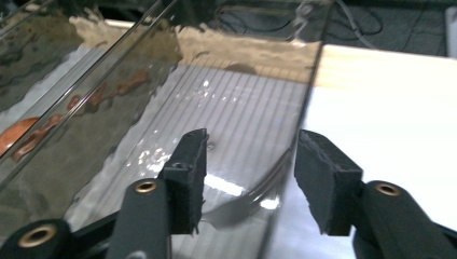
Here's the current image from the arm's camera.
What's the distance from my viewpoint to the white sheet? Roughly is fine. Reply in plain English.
Around 196mm.

